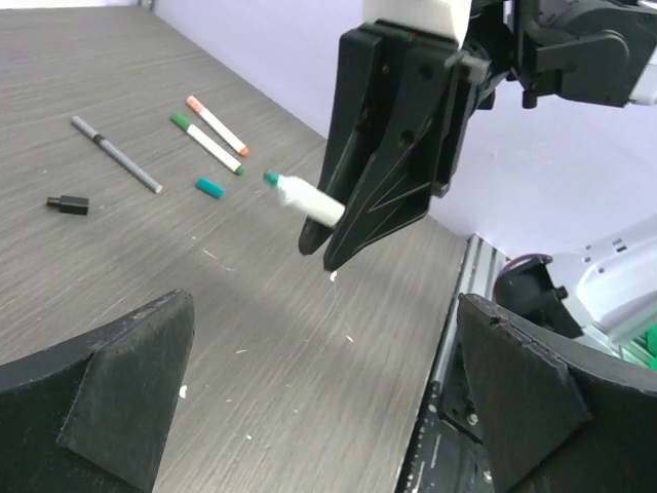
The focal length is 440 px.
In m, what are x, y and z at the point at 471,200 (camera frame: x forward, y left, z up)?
(0.744, -0.241, 0.077)

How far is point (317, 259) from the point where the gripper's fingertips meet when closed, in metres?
0.38

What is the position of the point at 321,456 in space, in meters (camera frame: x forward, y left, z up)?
(0.363, 0.006, -0.173)

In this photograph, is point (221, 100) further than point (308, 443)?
Yes

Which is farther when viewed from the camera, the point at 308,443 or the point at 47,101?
the point at 47,101

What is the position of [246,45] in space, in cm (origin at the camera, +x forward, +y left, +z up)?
(76.9, 14.1, 34.8)

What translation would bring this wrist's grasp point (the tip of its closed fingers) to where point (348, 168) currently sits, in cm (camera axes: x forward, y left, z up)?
(10.1, -1.2, 6.2)

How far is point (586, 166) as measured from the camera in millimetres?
654

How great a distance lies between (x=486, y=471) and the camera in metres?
0.42

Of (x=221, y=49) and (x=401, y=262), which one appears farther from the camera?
(x=221, y=49)

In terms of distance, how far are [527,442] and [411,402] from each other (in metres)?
0.37

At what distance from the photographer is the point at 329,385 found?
16.33 inches

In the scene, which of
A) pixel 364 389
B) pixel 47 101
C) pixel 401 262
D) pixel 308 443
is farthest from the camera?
pixel 401 262

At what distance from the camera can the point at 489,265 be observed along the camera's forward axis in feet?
2.38

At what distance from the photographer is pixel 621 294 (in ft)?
1.30

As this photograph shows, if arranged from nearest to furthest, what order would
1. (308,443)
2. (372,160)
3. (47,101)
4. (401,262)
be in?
(372,160) → (308,443) → (47,101) → (401,262)

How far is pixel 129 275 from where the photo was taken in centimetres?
39.4

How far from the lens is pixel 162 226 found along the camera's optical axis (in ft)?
1.48

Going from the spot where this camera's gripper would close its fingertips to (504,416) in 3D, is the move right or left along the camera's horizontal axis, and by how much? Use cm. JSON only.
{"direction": "right", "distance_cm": 4.5}

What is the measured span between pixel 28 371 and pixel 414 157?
21.0 cm

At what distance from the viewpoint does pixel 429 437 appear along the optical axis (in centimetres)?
42.9

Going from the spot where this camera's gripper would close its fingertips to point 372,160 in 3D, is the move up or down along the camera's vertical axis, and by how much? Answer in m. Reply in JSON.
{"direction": "up", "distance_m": 0.064}

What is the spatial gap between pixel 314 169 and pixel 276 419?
40.1 centimetres

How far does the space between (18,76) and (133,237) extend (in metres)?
0.26

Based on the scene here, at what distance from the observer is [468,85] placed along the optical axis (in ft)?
0.75

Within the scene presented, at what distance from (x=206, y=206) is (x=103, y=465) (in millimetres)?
434

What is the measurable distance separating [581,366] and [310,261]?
0.45 m
